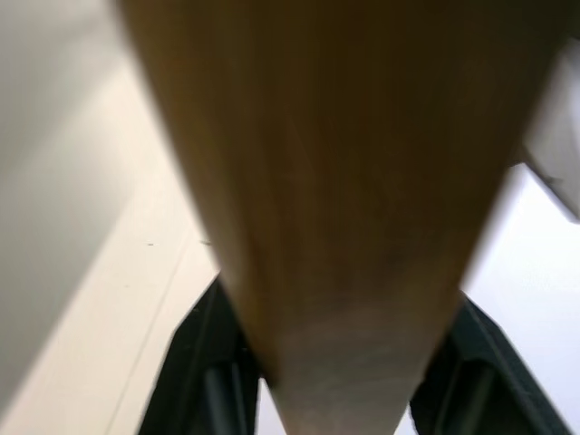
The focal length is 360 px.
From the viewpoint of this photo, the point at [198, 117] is 0.040 meters away.
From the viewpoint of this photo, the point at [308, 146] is 0.039 meters away.
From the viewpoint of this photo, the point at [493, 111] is 0.037 meters away.
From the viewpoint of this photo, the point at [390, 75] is 0.035 meters away.
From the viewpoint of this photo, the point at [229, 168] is 0.043 meters away.
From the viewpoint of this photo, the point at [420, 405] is 0.068 meters away.
